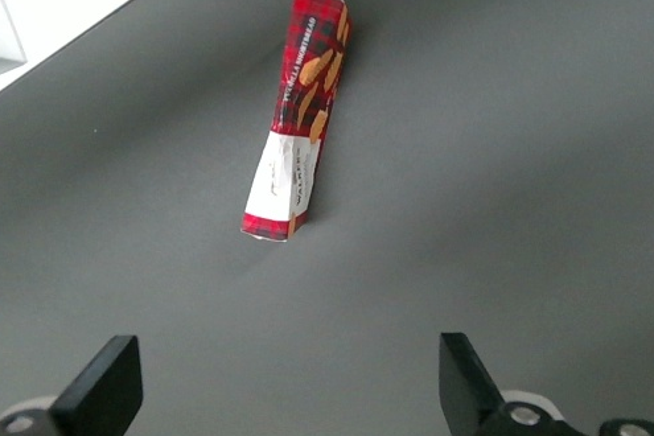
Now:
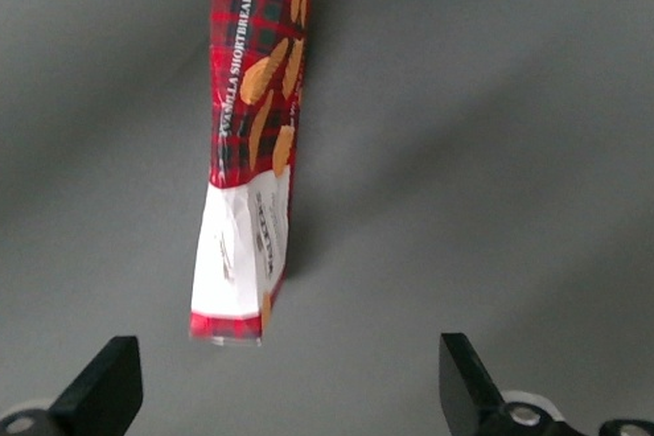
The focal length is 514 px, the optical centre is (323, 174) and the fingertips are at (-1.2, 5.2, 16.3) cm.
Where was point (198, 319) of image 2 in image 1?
[249, 219]
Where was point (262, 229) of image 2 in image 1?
[297, 172]
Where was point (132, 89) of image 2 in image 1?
[221, 73]
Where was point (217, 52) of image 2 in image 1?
[289, 50]
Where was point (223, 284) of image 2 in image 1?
[270, 196]
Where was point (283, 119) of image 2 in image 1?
[321, 105]
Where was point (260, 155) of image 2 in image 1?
[303, 124]
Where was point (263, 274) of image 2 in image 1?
[294, 200]
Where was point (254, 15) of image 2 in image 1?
[315, 31]
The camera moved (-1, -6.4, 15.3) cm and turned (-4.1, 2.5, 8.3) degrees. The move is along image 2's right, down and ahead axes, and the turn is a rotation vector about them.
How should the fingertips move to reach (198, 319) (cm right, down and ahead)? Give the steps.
In image 1: (249, 219)
Lens distortion: small
Corrected for the turn = (249, 219) rotated by (4.1, -2.5, -8.3) degrees = (231, 194)
Parallax in y = 194 − 319 = -125 px
Pixels from centre = 194 − 174 = 20 px
Depth = (focal length × move down − pixels from centre × move ahead) ÷ parallax = (514 × (-6.4) − 20 × 15.3) ÷ (-125) = (-3289.6 − 306) ÷ (-125) = -3595.6 ÷ (-125) = 28.8 cm
Right of the camera = (x − centre x) × depth ÷ focal length = (198 − 323) × 28.8 ÷ 514 = -7.0 cm
Down from the camera = (y − centre y) × depth ÷ focal length = (319 − 174) × 28.8 ÷ 514 = 8.1 cm
From the fingertips = (right, down, depth) − fingertips = (-7.0, 8.1, 28.8) − (-1.2, 5.2, 16.3) = (-5.8, 2.9, 12.5) cm
Between the fingers? no
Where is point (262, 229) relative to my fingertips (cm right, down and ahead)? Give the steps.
In image 1: (297, 172)
Lens distortion: small
Corrected for the turn = (297, 172) rotated by (4.1, -2.5, -8.3) degrees = (272, 141)
Parallax in y = 141 − 229 = -88 px
Pixels from centre = 141 − 174 = -33 px
Depth = (focal length × move down − pixels from centre × move ahead) ÷ parallax = (514 × (-6.4) − (-33) × 15.3) ÷ (-88) = (-3289.6 − (-504.9)) ÷ (-88) = -2784.7 ÷ (-88) = 31.6 cm
Right of the camera = (x − centre x) × depth ÷ focal length = (262 − 323) × 31.6 ÷ 514 = -3.8 cm
Down from the camera = (y − centre y) × depth ÷ focal length = (229 − 174) × 31.6 ÷ 514 = 3.4 cm
From the fingertips = (right, down, depth) − fingertips = (-3.8, 3.4, 31.6) − (-1.2, 5.2, 16.3) = (-2.6, -1.8, 15.3) cm
Between the fingers? no
